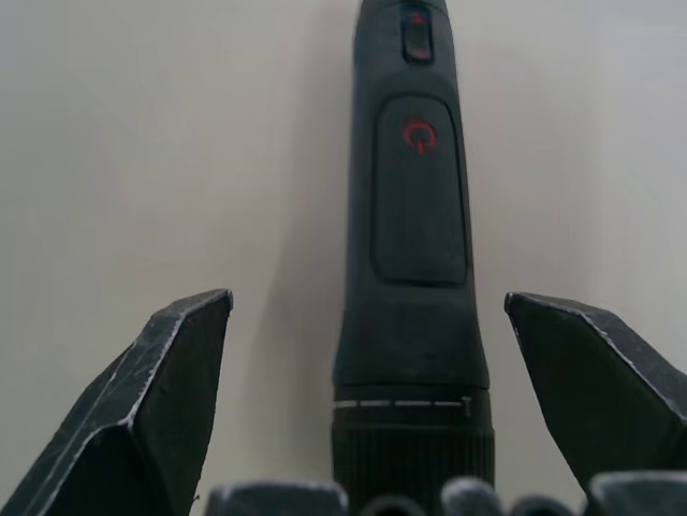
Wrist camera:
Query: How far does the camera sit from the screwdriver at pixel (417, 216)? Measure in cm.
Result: ~10.2 cm.
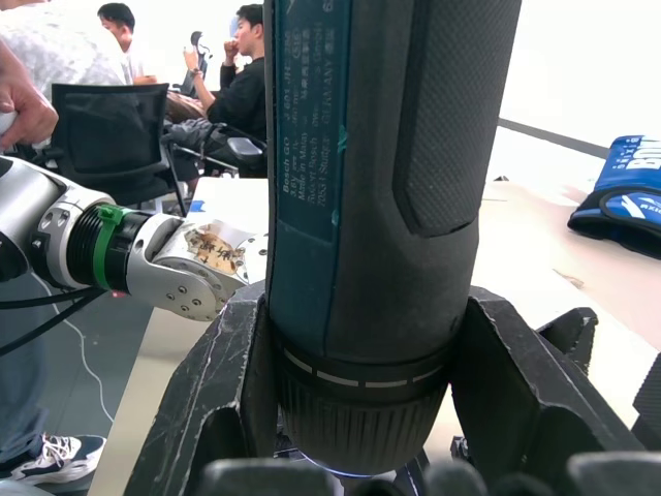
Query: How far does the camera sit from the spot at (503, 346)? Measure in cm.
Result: ~6.5 cm.
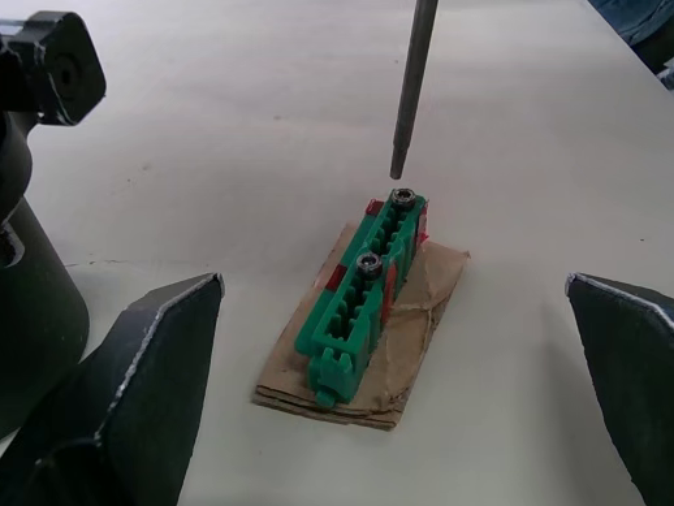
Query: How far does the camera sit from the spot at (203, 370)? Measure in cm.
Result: ~9.2 cm.
